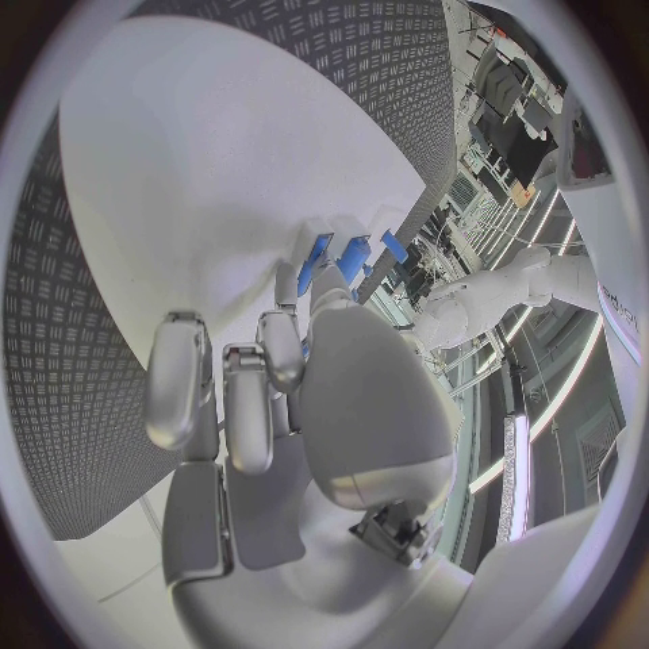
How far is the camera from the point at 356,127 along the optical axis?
8.1cm

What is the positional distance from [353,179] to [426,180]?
0.742 feet

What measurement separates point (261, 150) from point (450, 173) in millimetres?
554

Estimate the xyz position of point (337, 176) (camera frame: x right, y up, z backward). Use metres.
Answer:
(0.012, 0.075, -0.101)

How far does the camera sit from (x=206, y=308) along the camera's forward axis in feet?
0.313

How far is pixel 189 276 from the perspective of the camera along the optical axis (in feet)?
0.239

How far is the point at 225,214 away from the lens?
67 mm

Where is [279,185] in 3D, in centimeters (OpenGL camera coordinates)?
(-1.9, 5.3, -7.8)

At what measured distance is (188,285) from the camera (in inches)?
2.97

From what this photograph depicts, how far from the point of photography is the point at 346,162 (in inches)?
3.85

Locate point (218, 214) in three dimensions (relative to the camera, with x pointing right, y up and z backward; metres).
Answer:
(-0.042, 0.037, -0.065)

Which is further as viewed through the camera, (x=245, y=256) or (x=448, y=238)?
(x=448, y=238)

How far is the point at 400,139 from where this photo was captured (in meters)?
0.117

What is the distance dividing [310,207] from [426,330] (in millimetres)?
327

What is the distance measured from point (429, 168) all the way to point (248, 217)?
0.936ft

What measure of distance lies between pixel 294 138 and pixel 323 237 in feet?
0.183

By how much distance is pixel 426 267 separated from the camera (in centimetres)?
150.8

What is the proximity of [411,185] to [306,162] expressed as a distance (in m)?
0.203

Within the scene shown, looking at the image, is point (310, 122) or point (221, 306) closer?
point (310, 122)

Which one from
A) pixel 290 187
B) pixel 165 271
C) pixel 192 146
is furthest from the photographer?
pixel 290 187

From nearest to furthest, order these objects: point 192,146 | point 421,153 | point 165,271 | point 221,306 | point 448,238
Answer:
point 192,146 → point 165,271 → point 221,306 → point 421,153 → point 448,238

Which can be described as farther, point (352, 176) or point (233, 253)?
point (352, 176)

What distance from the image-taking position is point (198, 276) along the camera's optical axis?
0.077 meters
